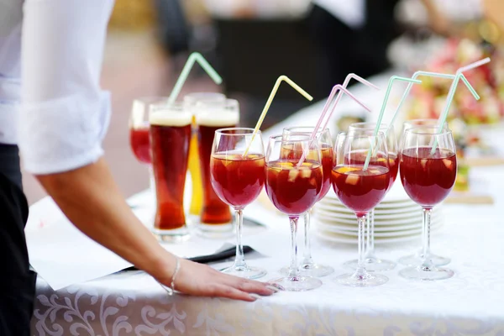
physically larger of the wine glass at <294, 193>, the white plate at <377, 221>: the wine glass
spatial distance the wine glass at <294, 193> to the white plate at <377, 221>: 0.24 meters
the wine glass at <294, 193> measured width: 0.07 meters
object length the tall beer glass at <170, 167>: 0.20 meters
